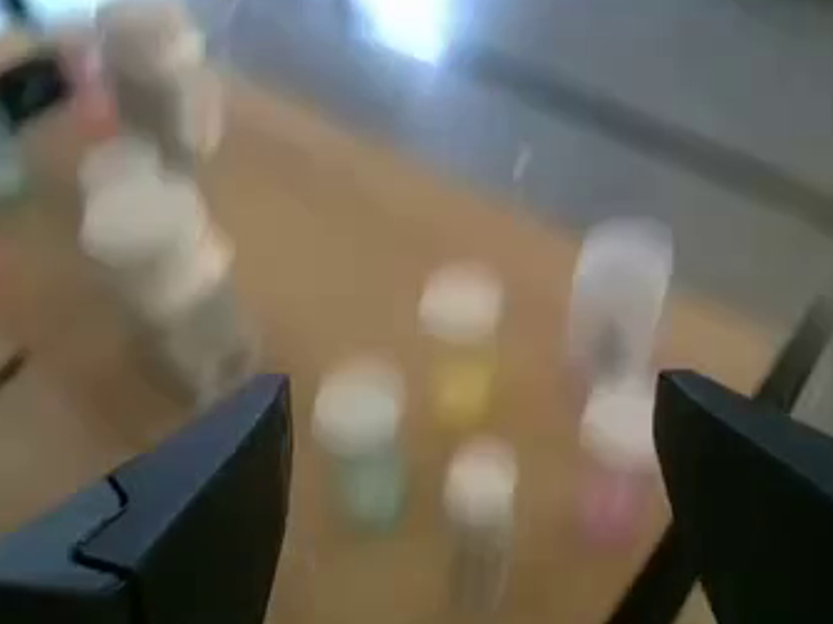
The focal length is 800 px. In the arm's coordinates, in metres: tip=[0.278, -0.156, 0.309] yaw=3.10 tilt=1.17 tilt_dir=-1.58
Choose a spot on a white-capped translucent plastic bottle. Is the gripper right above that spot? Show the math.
White-capped translucent plastic bottle: at (623, 323)
Spot straight below the gripper: below the picture
Gap right in the picture ≈ 0.060 m
Gap up in the picture ≈ 0.138 m
Picture right, in the arm's axes = (cos(yaw), sin(yaw)) = (cos(3.10), sin(3.10)) = (-0.999, 0.042)
Picture up, in the arm's axes = (-sin(yaw), cos(yaw)) = (-0.042, -0.999)
Move = gap right * picture right + gap up * picture up = 0.060 * (-0.999, 0.042) + 0.138 * (-0.042, -0.999) = (-0.066, -0.135) m
New position = tip + move = (0.278, -0.156) + (-0.066, -0.135) = (0.212, -0.291) m
Length of the move = sqrt((-0.066)^2 + (-0.135)^2) = 0.150 m
Lined up (within 0.02 m)? 0.150 >= 0.02, so no
